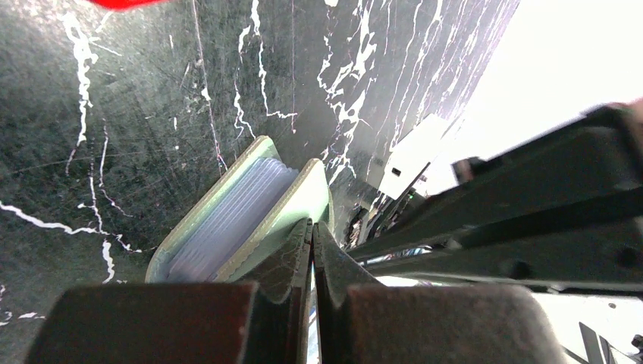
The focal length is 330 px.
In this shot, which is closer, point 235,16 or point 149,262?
point 235,16

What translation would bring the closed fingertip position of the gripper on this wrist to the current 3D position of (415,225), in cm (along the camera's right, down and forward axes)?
(4.9, 0.1, 0.1)

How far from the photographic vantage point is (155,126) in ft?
0.29

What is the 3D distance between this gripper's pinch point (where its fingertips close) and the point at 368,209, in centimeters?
25.0

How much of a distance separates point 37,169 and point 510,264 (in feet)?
0.51

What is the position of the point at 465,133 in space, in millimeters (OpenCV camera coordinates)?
(335, -116, 727)

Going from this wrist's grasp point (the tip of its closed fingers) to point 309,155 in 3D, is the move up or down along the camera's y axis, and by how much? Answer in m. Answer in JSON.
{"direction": "up", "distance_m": 0.034}

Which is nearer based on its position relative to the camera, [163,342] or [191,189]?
[163,342]

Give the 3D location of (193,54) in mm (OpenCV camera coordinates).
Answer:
(-33, -35, 87)

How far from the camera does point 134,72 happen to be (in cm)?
7.6

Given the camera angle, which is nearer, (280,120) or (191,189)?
(191,189)

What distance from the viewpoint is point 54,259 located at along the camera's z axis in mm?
85

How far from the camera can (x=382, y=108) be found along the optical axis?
0.24m

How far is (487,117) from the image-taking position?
2.212 ft

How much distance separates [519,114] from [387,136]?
48.5cm

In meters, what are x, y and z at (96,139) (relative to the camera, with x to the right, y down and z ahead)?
(-0.052, -0.011, 0.077)

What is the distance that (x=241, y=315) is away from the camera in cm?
3.2

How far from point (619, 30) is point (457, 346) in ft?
2.19

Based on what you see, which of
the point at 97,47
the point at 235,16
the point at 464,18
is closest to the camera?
the point at 97,47

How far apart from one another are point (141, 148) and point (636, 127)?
0.523 feet

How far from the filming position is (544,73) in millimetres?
563

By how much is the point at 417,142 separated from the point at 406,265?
23.3 cm

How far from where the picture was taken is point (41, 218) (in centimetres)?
7.6

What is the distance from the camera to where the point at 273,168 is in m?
0.13

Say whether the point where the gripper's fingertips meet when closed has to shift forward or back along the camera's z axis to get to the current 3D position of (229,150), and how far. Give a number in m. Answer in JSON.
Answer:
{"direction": "back", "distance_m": 0.029}

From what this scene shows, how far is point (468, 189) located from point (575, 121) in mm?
47

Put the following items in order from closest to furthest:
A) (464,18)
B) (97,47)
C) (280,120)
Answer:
(97,47) → (280,120) → (464,18)
